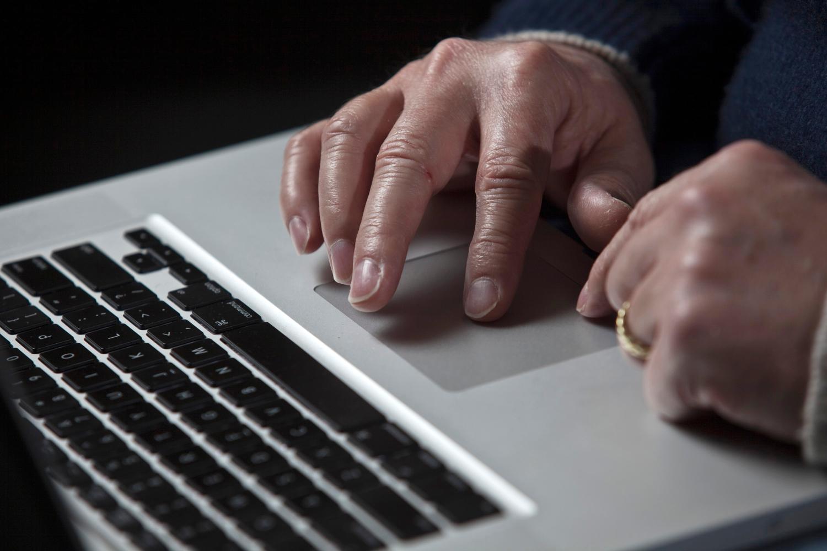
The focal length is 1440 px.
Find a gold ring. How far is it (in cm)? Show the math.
Position in the image: (629, 338)
Edge pixels: (618, 311), (642, 361)
Size in the image = √((642 − 618)² + (361 − 311)²) = 55 px
Physical size ≈ 2.1 cm
Depth = focal length × physical size ÷ size in the image = 1440 × 2.1 ÷ 55 = 55.0 cm
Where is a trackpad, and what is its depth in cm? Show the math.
Position in the image: (467, 340)
Edge pixels: (316, 291), (613, 333)
Size in the image = √((613 − 316)² + (333 − 291)²) = 300 px
Physical size ≈ 12.0 cm
Depth = focal length × physical size ÷ size in the image = 1440 × 12.0 ÷ 300 = 57.6 cm
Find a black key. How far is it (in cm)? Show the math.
Position in the image: (302, 376)
Edge pixels: (235, 329), (377, 423)
Size in the image = √((377 − 235)² + (423 − 329)²) = 170 px
Physical size ≈ 6.4 cm
Depth = focal length × physical size ÷ size in the image = 1440 × 6.4 ÷ 170 = 54.2 cm
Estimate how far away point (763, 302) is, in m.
0.48
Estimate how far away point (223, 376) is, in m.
0.54
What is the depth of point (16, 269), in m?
0.63
